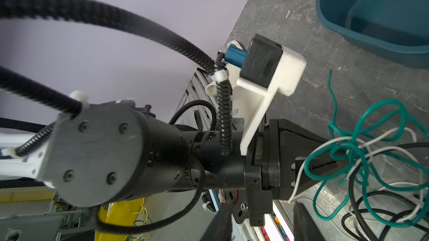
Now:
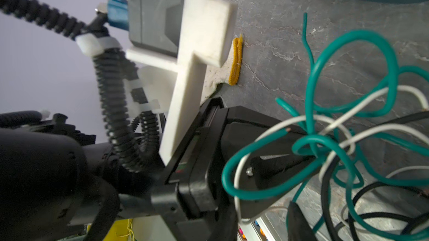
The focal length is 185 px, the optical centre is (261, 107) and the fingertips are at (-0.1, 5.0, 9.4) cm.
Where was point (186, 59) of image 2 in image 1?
[273, 90]
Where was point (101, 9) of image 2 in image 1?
[222, 54]
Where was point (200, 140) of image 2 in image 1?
[265, 140]
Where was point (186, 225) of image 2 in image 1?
[259, 193]
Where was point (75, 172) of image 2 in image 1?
[185, 152]
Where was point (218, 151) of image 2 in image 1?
[279, 149]
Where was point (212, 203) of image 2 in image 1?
[278, 181]
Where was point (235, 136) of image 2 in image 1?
[288, 140]
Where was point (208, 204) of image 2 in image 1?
[276, 181]
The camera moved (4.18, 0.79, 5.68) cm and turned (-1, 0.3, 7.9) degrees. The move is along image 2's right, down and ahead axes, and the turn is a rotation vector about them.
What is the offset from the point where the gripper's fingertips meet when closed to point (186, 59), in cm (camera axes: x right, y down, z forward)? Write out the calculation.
Match in image 1: (273, 90)
Lens distortion: small
Without the rotation = (273, 90) rotated by (1, -0.3, -7.9) degrees = (269, 85)
Parallax in x = 269 − 186 = 83 px
Pixels from centre = 269 − 261 = 8 px
Depth = (focal length × move right − pixels from centre × move ahead) / parallax = (185 × 4.18 − 8 × 5.68) / 83 = (773.3 − 45.44) / 83 = 727.86 / 83 = 8.8 cm
Right of the camera = (x − centre x) × depth / focal length = (186 − 261) × 8.8 / 185 = -3.6 cm
Down from the camera = (y − centre y) × depth / focal length = (59 − 107) × 8.8 / 185 = -2.3 cm
Offset = (right, down, depth) − fingertips = (-3.6, -2.3, 8.8) − (-0.1, 5.0, 9.4) = (-3.5, -7.3, -0.6) cm
Between the fingers? no
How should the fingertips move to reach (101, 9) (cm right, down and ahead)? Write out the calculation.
Match in image 1: (222, 54)
Lens distortion: small
Without the rotation = (222, 54) rotated by (1, -0.3, -7.9) degrees = (214, 56)
Parallax in x = 214 − 101 = 113 px
Pixels from centre = 214 − 261 = -47 px
Depth = (focal length × move right − pixels from centre × move ahead) / parallax = (185 × 4.18 − (-47) × 5.68) / 113 = (773.3 − (-266.96)) / 113 = 1040.26 / 113 = 9.2 cm
Right of the camera ≈ -8.0 cm
Down from the camera ≈ -4.6 cm
Offset = (right, down, depth) − fingertips = (-8.0, -4.6, 9.2) − (-0.1, 5.0, 9.4) = (-7.9, -9.6, -0.2) cm
Between the fingers? no
